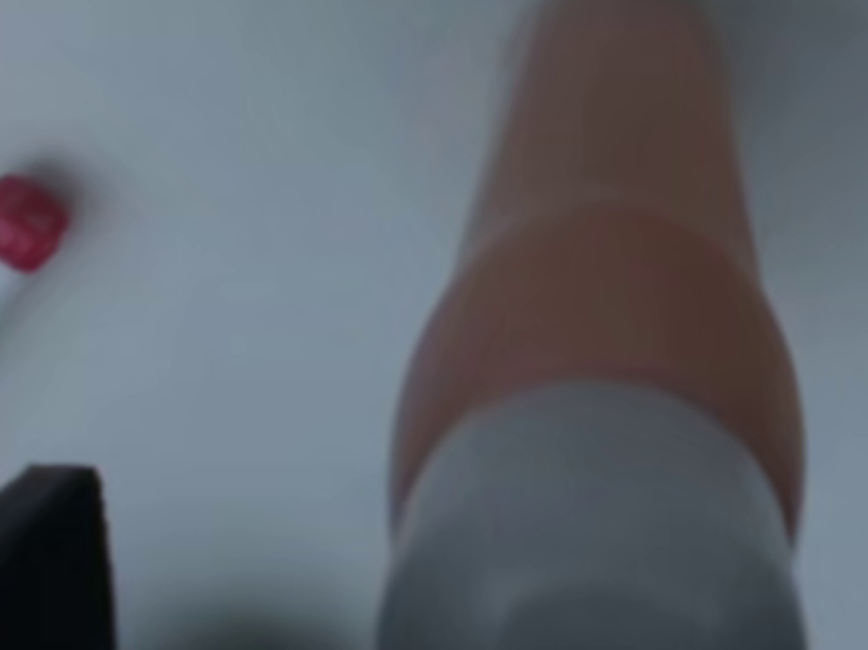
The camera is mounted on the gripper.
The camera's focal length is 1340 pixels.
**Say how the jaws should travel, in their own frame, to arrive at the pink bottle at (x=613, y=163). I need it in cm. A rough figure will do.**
right: 1, up: 2, forward: 3

